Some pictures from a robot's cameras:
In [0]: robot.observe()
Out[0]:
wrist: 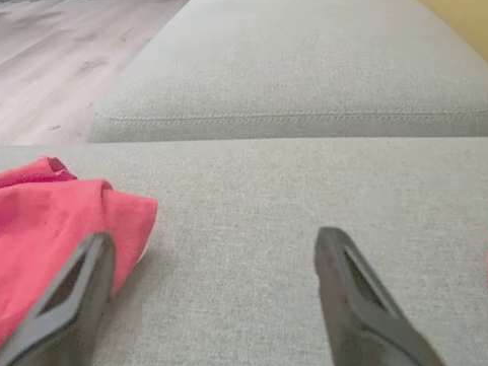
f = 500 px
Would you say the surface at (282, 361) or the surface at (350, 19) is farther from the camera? surface at (350, 19)
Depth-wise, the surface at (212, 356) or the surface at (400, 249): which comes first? surface at (212, 356)
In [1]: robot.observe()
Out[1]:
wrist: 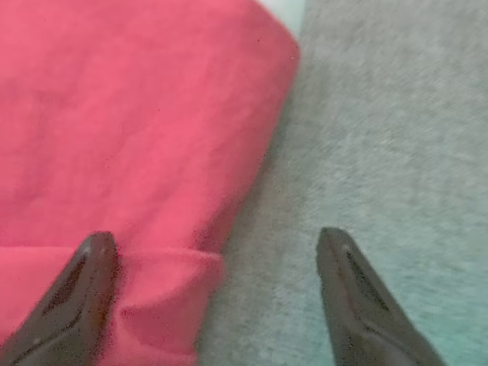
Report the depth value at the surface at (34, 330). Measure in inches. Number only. 3.0
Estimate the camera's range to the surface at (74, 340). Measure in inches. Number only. 3.1
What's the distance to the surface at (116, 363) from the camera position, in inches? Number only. 3.6
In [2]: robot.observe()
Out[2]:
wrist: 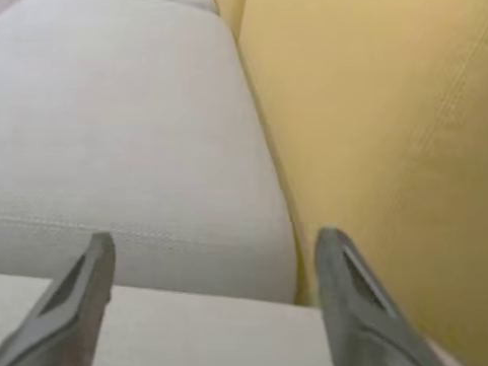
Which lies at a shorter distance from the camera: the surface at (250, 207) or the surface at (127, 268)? surface at (127, 268)
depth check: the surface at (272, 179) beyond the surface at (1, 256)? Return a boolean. True
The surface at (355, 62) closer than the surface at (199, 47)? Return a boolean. True
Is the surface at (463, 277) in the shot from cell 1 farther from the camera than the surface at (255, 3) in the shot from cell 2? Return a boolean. False
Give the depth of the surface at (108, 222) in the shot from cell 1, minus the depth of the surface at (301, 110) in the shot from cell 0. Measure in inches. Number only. -19.4
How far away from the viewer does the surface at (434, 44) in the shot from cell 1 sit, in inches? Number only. 5.2
